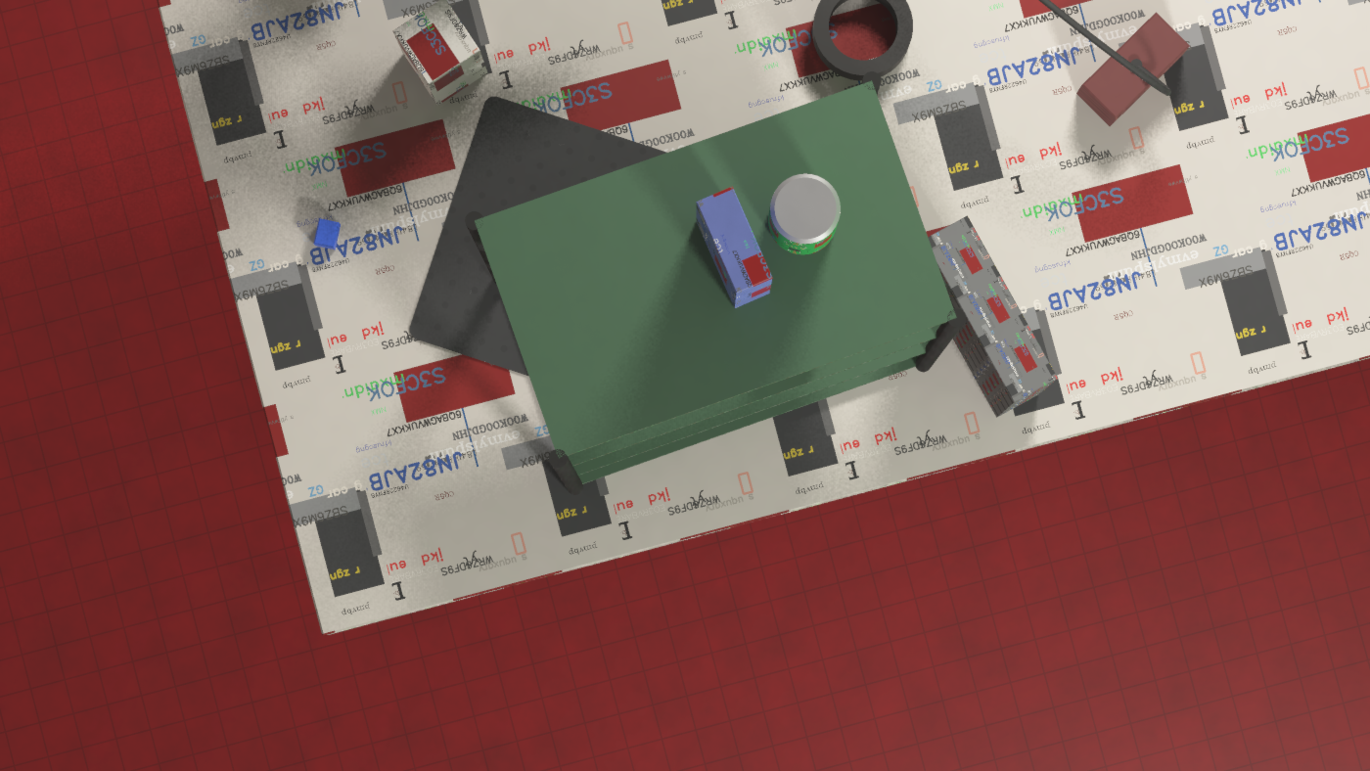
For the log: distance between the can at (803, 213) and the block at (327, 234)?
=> 0.91 m
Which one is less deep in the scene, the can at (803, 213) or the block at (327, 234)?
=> the can
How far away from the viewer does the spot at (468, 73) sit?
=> 5.15 m
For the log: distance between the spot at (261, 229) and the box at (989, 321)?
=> 0.84 m
